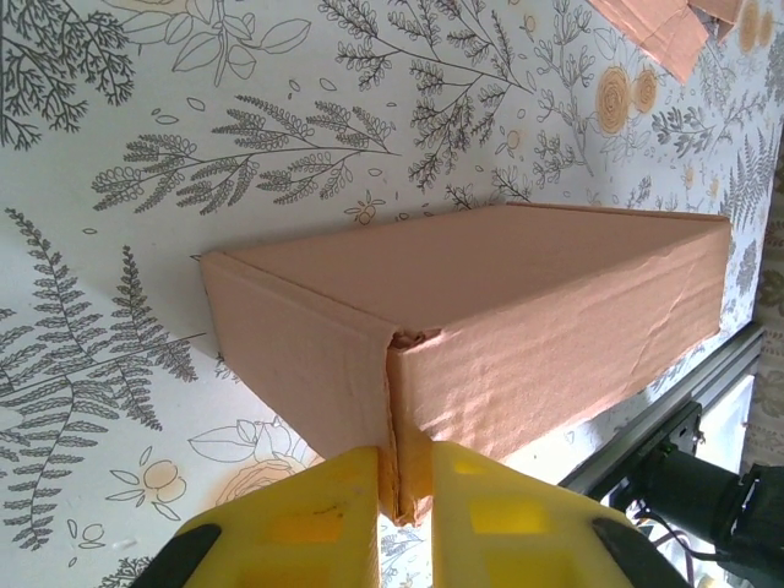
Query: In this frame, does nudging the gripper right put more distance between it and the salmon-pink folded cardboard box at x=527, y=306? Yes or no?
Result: No.
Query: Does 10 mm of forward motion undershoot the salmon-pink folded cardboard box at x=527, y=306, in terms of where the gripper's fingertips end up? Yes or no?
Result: Yes.
